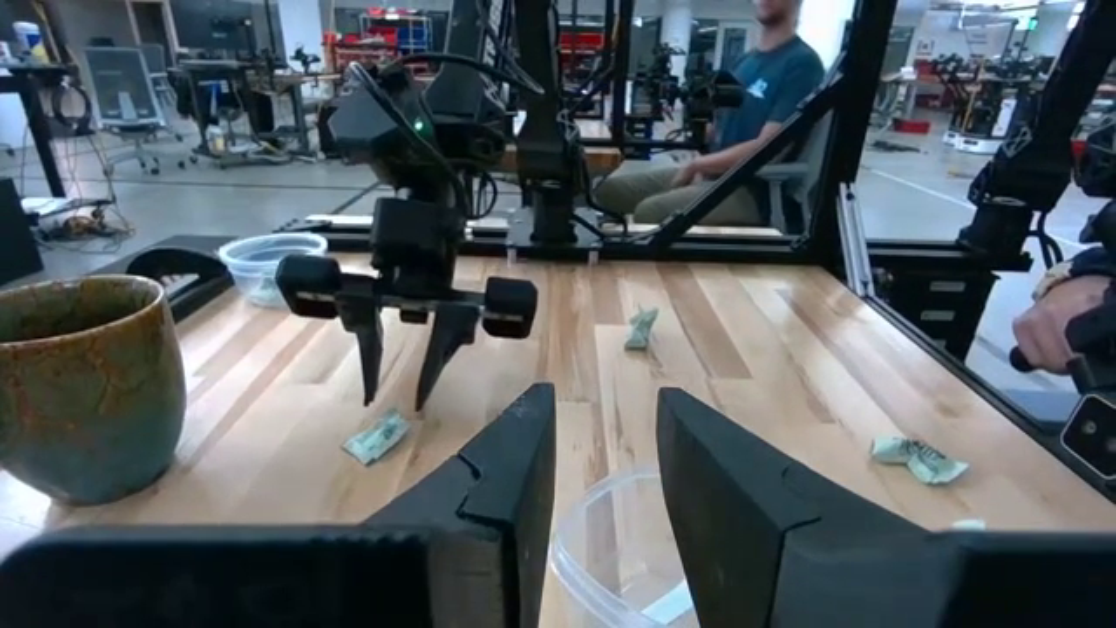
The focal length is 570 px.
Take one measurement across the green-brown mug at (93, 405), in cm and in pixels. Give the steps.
Real span: about 13.5 cm
Endpoints: (93, 276), (93, 503)
Span in the image = 503 - 276 = 227 px
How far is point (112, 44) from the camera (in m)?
4.062
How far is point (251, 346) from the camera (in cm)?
51.0
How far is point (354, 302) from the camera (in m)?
0.403
